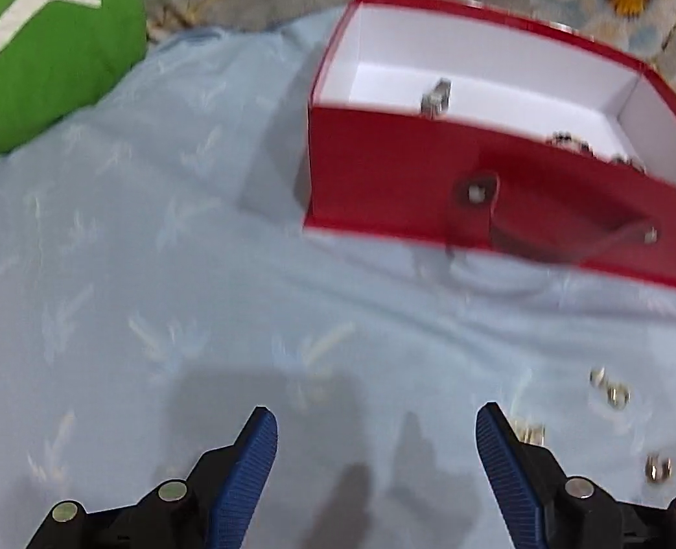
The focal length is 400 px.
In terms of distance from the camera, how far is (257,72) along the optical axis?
37.7 cm

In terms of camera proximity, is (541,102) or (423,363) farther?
(541,102)

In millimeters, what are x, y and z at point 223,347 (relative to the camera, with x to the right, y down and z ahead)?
(-61, 37, 202)

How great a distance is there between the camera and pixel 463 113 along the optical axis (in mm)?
340

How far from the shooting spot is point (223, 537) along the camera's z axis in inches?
2.60

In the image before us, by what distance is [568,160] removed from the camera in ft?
0.593

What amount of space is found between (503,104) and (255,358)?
0.340m

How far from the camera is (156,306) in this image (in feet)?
0.710

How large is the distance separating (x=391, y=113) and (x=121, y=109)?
1.100ft

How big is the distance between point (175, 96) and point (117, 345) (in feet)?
0.921

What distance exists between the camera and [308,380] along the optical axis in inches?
7.58

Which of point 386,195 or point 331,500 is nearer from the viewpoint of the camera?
point 331,500

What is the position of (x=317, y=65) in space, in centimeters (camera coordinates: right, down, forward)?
(-2.5, -22.2, 38.3)

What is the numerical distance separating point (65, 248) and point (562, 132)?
45.0 centimetres

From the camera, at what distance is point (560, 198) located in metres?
0.203

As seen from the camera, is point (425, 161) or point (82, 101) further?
point (82, 101)

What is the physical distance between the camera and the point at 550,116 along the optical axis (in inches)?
13.87
